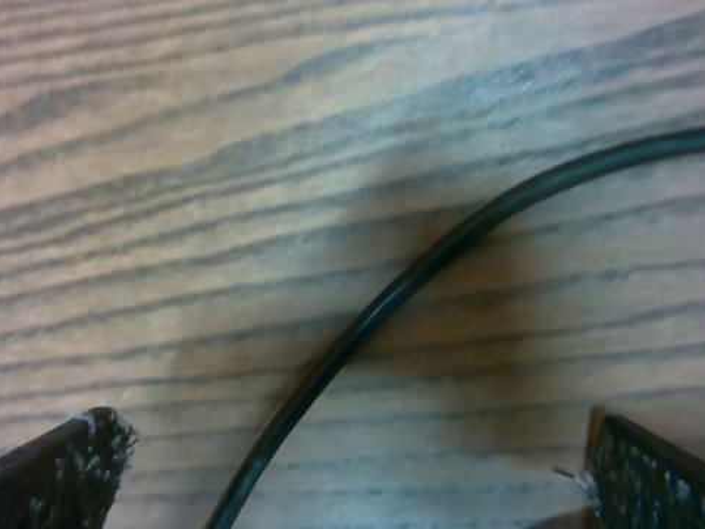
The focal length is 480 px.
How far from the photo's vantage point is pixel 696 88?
0.299 ft

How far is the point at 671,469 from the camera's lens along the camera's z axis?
7.2 cm

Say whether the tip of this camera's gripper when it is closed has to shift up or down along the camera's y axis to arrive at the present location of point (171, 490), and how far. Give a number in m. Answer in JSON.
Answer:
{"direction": "down", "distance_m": 0.022}

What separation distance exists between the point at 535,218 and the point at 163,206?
86 millimetres

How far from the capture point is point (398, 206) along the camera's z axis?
0.104 meters

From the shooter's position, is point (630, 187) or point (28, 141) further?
point (28, 141)

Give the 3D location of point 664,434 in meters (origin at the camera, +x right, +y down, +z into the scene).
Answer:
(0.065, 0.035, 0.097)

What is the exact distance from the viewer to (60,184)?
0.121 meters

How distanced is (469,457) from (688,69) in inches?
3.62

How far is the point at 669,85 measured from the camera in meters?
0.092

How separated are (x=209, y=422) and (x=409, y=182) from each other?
0.075m

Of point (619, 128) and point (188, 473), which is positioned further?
point (188, 473)

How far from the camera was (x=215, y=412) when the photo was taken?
0.117m

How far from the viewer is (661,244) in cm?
9.4

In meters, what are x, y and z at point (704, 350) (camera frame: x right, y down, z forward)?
(0.072, 0.017, 0.094)

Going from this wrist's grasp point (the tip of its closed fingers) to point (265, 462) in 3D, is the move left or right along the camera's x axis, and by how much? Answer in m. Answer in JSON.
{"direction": "left", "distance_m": 0.023}

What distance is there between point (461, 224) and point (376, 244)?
0.063 feet

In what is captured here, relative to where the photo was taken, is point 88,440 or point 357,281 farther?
point 357,281

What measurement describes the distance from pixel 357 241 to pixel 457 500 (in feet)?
0.205

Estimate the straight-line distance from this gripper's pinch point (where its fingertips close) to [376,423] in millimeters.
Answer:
14

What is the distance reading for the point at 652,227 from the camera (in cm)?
9.4

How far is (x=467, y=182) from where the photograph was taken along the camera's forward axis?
3.99 inches

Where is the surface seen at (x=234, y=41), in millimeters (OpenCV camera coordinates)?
(-27, -51, 110)

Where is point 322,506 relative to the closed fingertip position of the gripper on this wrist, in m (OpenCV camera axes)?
(-0.010, 0.023, 0.018)

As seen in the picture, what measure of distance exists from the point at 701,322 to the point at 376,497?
7.9 centimetres
